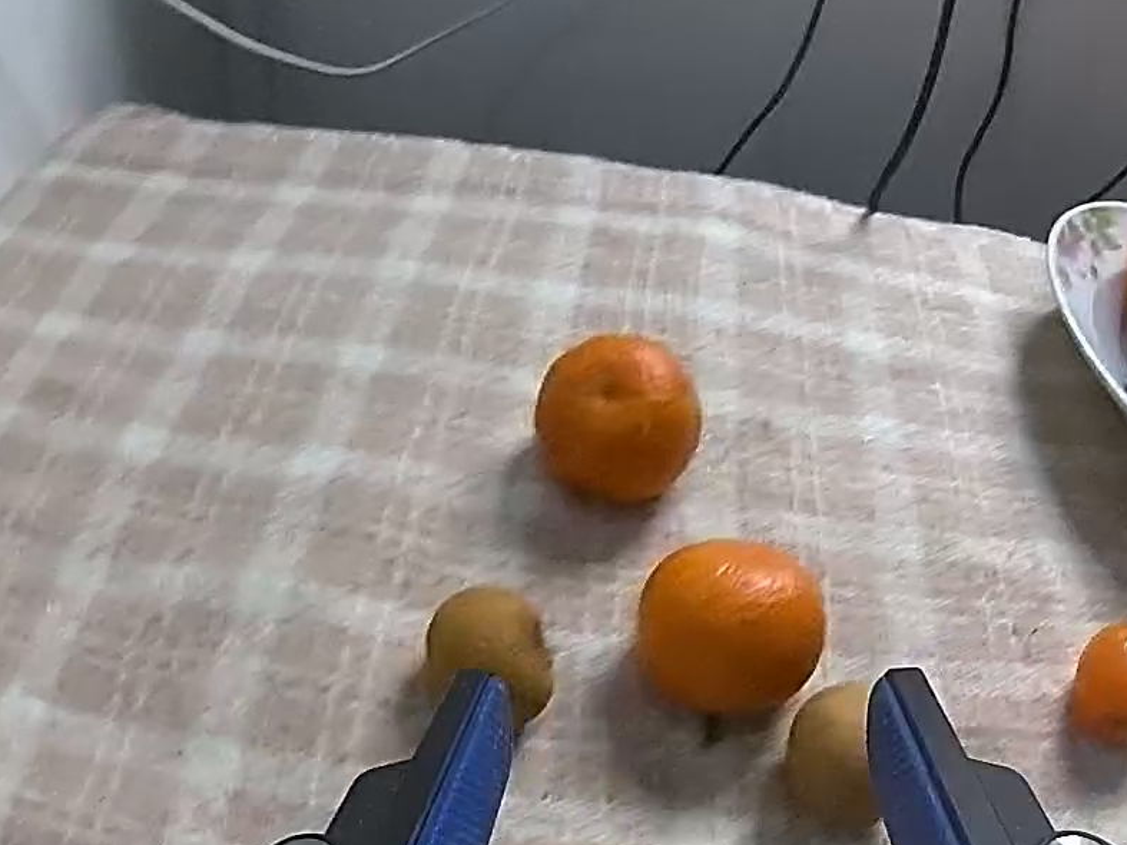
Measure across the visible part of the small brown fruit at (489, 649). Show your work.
Real span: about 2.4 cm
Edge pixels: (429, 628), (552, 671)
Span in pixels = sqrt((552 - 429)^2 + (671 - 628)^2) = 130 px
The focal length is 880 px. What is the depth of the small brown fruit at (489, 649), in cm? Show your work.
Distance from the camera = focal length * real span / span in pixels = 880 * 2.4 / 130 = 16.2 cm
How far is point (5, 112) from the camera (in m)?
0.23
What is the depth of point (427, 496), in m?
0.20
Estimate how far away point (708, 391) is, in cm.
23.8
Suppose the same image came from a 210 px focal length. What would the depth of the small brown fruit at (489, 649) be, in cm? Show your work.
Distance from the camera = focal length * real span / span in pixels = 210 * 2.4 / 130 = 3.9 cm
